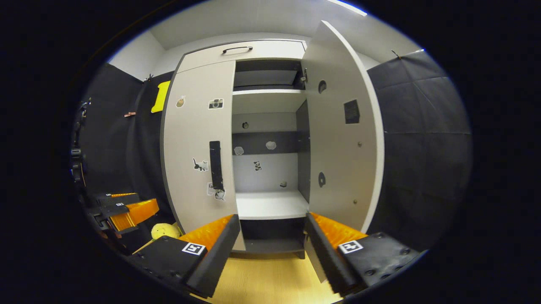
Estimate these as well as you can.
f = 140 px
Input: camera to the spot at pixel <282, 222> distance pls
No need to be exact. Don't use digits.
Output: six hundred thirty-two millimetres
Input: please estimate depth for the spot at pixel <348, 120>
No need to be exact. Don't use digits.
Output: one hundred eighty-six millimetres
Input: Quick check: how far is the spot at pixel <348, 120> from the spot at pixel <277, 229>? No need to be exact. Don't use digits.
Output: six hundred twelve millimetres
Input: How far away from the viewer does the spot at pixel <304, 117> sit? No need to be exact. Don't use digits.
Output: four hundred eighty-five millimetres
